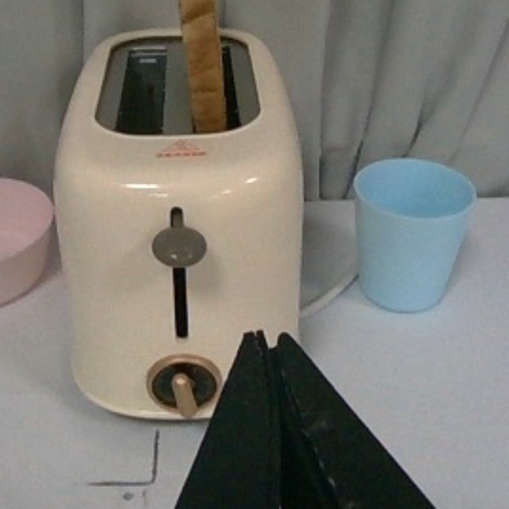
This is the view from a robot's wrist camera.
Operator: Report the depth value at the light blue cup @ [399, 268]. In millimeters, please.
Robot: ~486 mm
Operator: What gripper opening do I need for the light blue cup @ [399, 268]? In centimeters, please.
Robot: ~6.5 cm
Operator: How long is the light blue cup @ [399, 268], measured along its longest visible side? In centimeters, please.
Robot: ~10.3 cm
